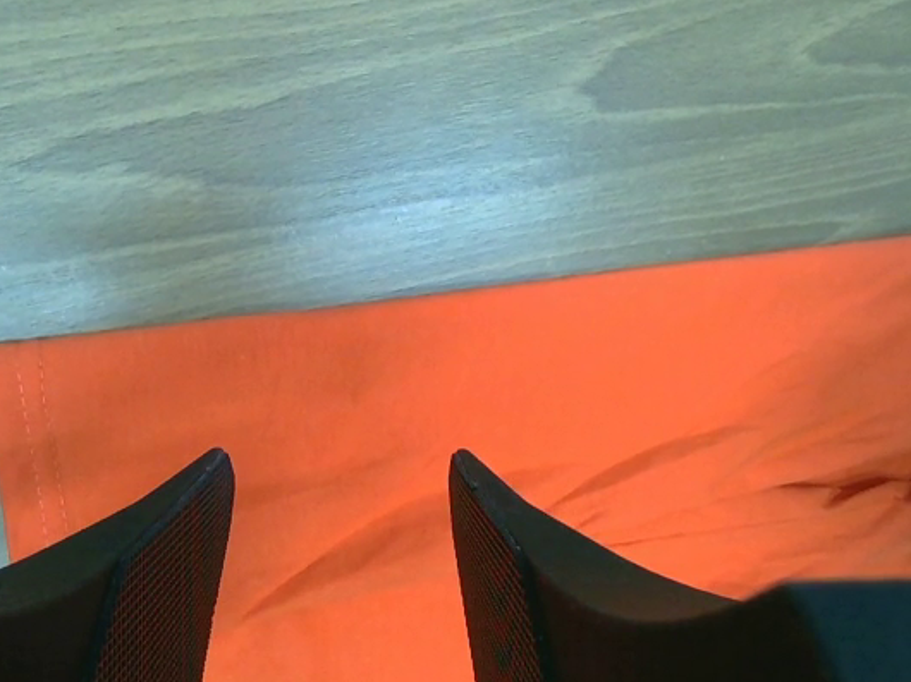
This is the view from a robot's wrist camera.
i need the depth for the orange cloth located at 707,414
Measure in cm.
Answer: 27.7 cm.
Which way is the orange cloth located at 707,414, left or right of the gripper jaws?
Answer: Right.
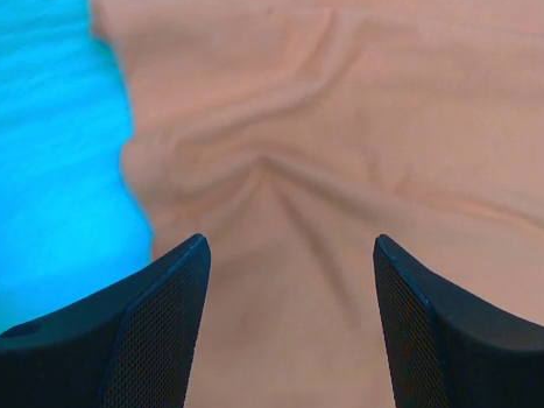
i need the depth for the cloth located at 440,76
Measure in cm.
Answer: 23.3 cm.
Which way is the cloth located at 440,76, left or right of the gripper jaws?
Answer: Right.
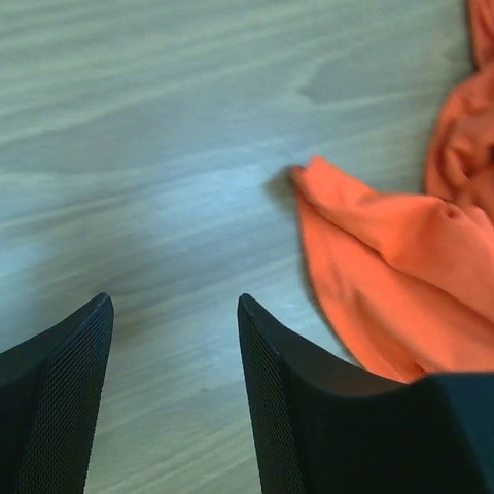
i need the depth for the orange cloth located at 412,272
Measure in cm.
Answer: 21.9 cm.
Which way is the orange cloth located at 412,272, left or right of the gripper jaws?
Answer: Right.
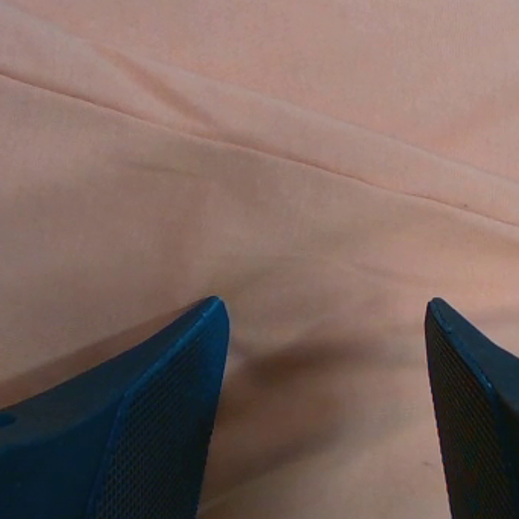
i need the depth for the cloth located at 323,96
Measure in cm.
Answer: 17.2 cm.
